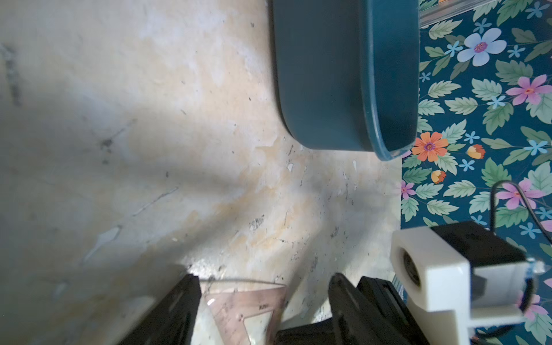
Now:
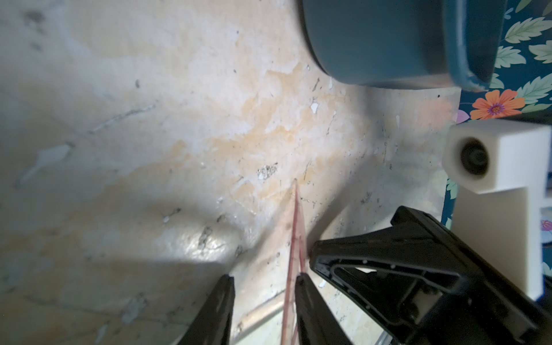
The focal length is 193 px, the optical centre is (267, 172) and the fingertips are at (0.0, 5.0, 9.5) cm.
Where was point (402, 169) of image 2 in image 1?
[362, 202]
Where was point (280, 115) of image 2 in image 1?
[265, 178]
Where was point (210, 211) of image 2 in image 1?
[213, 263]
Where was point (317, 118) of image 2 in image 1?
[293, 174]
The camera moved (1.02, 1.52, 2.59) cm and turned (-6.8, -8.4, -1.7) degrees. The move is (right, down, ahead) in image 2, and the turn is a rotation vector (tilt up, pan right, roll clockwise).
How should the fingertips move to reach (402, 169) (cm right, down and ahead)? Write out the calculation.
Same point in image 1: (362, 202)
Lens distortion: small, but non-square pixels can throw off triangulation
Depth ≈ 22.8 cm
Right of the camera = (x - centre x) · depth / focal length = (402 - 267) · 22.8 / 193 = 15.9 cm
Down from the camera = (y - centre y) · depth / focal length = (169 - 172) · 22.8 / 193 = -0.4 cm
From the fingertips = (right, down, depth) - fingertips = (15.9, -0.4, 22.8) - (0.0, 5.0, 9.5) = (15.9, -5.4, 13.3) cm
Would closing now pinch that exact spot? no
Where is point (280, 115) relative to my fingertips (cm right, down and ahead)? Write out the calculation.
Same point in image 1: (265, 178)
Lens distortion: small, but non-square pixels can throw off triangulation
Depth ≈ 9.4 cm
Right of the camera ≈ 0.6 cm
Down from the camera ≈ -2.6 cm
From the fingertips = (right, down, depth) - fingertips = (0.6, -2.6, 9.4) - (0.0, 5.0, 9.5) = (0.6, -7.6, -0.1) cm
Would closing now pinch that exact spot? no
